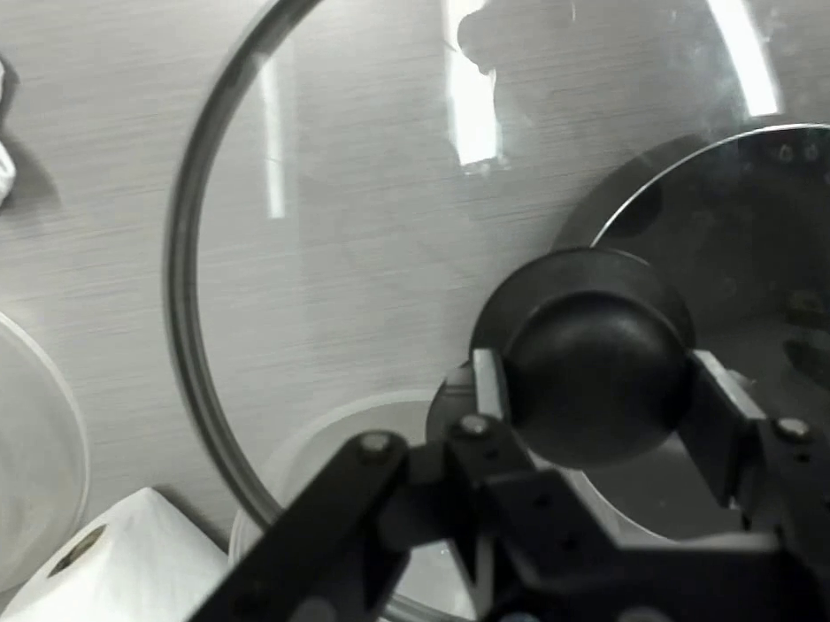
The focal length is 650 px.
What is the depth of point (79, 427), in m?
0.47
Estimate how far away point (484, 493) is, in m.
0.10
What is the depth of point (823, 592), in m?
0.08
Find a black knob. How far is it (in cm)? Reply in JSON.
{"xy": [585, 324], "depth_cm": 14.5}
